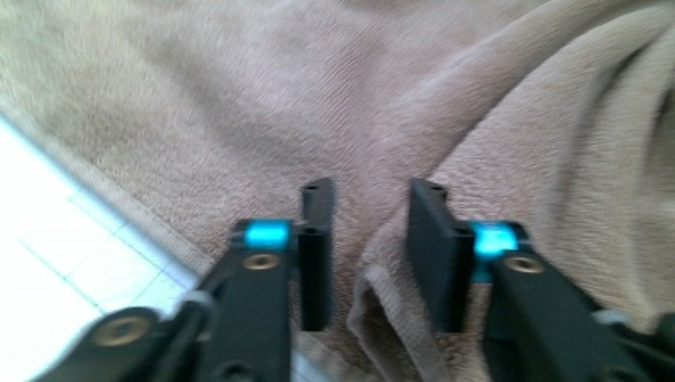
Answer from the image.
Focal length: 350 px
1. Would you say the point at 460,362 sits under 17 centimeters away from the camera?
yes
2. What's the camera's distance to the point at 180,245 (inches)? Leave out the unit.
4.0
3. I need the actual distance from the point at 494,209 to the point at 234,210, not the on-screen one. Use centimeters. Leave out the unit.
8.8
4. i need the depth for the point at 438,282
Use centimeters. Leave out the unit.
8.1
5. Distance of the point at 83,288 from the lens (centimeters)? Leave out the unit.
11.1
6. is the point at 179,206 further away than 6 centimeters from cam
yes
